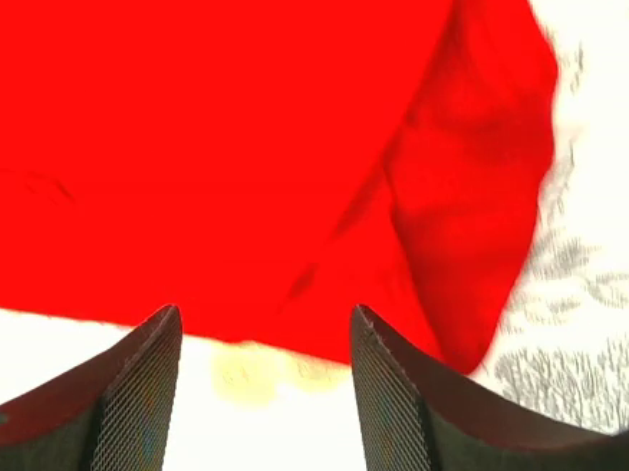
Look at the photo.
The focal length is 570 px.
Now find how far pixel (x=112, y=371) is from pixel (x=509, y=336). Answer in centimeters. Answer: 17.2 cm
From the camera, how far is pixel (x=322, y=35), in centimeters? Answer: 22.7 cm
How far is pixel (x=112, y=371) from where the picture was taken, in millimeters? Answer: 94 mm
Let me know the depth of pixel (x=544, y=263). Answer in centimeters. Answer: 21.6 cm
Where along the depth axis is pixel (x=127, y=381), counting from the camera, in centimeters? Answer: 9.1 cm
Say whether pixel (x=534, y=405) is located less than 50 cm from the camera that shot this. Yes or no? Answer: Yes
